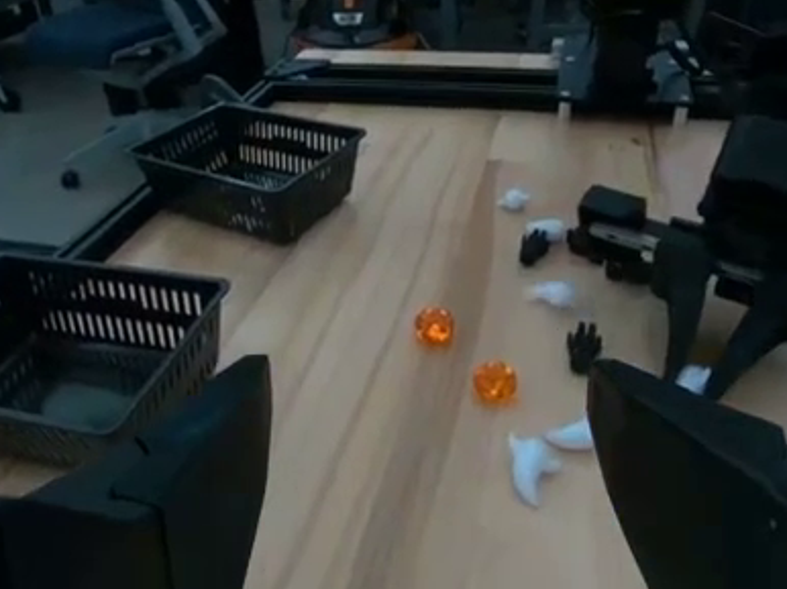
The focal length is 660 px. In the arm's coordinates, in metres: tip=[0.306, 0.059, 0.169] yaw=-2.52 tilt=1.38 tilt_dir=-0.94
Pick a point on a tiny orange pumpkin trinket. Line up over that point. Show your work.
Tiny orange pumpkin trinket: at (492, 376)
Going straight down, the gripper lands: below the picture
Error right in the picture ≈ 0.030 m
Error up in the picture ≈ 0.189 m
Picture right, in the arm's axes = (cos(yaw), sin(yaw)) = (cos(-2.52), sin(-2.52)) = (-0.813, -0.582)
Picture up, in the arm's axes = (-sin(yaw), cos(yaw)) = (0.582, -0.813)
Move = error right × picture right + error up × picture up = 0.030 × (-0.813, -0.582) + 0.189 × (0.582, -0.813) = (0.086, -0.171) m
New position = tip + move = (0.306, 0.059) + (0.086, -0.171) = (0.392, -0.112) m
Distance to move = √(0.086² + (-0.171)²) = 0.191 m
Already lined up (within 0.02 m)? 0.191 ≥ 0.02, so no
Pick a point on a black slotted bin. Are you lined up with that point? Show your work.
Black slotted bin: at (62, 331)
Going straight down, the gripper lands: below the picture
Error right in the picture ≈ -0.223 m
Error up in the picture ≈ 0.241 m
Picture right, in the arm's axes = (cos(yaw), sin(yaw)) = (cos(-2.52), sin(-2.52)) = (-0.813, -0.582)
Picture up, in the arm's axes = (-sin(yaw), cos(yaw)) = (0.582, -0.813)
Move = error right × picture right + error up × picture up = -0.223 × (-0.813, -0.582) + 0.241 × (0.582, -0.813) = (0.322, -0.066) m
New position = tip + move = (0.306, 0.059) + (0.322, -0.066) = (0.628, -0.007) m
Distance to move = √(0.322² + (-0.066)²) = 0.329 m
Lined up (within 0.02 m)? 0.329 ≥ 0.02, so no
